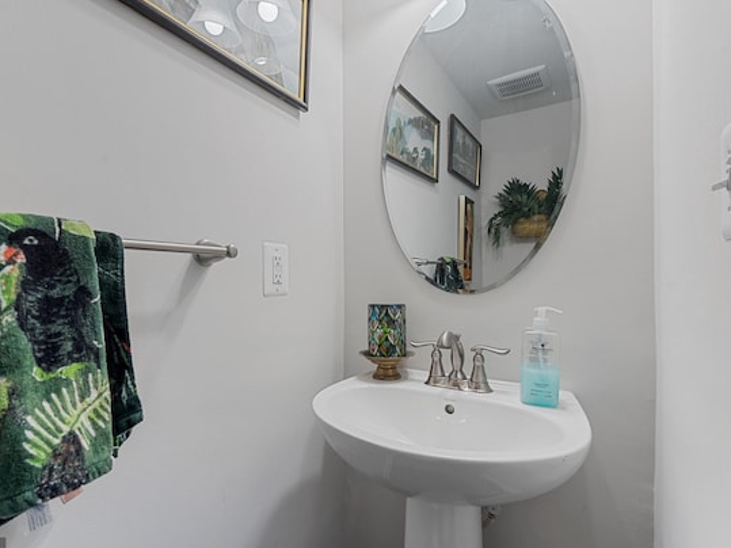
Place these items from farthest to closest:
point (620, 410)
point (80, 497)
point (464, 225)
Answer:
point (464, 225) > point (620, 410) > point (80, 497)

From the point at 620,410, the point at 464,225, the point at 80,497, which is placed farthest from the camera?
the point at 464,225

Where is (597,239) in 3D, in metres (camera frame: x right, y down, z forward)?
(0.55, -0.08, 0.96)

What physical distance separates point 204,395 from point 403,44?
1.12m

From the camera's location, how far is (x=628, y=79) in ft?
3.06

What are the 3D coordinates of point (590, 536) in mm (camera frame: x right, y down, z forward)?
(536, 627, 948)

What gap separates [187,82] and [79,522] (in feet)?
2.63

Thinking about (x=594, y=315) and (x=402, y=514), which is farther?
(x=402, y=514)

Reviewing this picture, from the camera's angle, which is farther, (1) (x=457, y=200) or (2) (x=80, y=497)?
(1) (x=457, y=200)

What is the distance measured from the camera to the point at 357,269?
4.12 ft

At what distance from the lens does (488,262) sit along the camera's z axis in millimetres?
1071

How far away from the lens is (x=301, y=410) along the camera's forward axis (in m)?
1.08

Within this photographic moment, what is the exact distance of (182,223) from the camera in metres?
0.75

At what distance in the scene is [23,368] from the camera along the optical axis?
1.40 feet

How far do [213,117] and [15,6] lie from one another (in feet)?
1.13

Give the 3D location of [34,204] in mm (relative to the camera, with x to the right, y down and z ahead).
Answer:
(-483, -102, 543)

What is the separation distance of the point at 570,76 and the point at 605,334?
630 mm

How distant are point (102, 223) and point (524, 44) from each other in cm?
108

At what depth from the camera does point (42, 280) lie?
0.46m

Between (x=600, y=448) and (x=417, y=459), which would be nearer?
(x=417, y=459)

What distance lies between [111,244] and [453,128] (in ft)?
3.06

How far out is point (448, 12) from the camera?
1.13 m

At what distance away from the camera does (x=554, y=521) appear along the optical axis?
98cm
